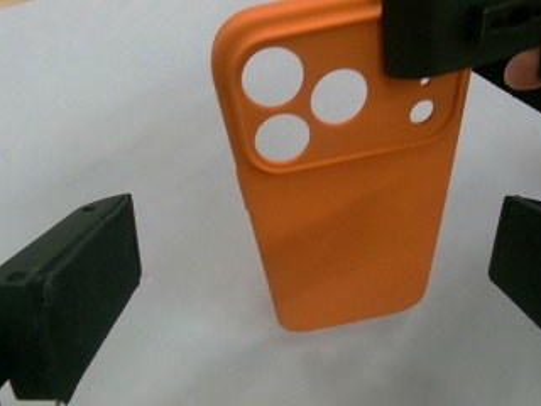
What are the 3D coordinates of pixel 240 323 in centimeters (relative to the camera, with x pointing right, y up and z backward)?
(-1.6, -6.7, -20.4)

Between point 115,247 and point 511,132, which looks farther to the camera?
point 511,132

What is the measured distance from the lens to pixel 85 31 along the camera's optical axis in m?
0.304

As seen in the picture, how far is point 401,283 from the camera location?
0.170 meters

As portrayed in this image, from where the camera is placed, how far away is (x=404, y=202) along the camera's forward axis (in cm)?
13.6

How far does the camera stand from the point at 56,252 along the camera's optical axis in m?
0.067

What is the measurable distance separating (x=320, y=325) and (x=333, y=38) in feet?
0.452

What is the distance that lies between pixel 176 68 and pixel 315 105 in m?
0.121

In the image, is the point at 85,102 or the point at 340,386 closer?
the point at 340,386

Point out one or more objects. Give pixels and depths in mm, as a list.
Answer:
- case (345, 170): 122 mm

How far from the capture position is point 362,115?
110mm

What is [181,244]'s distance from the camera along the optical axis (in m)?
0.222

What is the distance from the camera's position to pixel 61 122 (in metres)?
0.250

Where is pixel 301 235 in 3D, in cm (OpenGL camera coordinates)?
(1.2, -1.3, -14.0)

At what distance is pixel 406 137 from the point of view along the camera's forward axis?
4.63 inches

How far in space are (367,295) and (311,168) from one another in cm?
8.3

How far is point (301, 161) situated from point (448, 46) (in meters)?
0.051

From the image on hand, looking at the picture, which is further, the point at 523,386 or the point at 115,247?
the point at 523,386
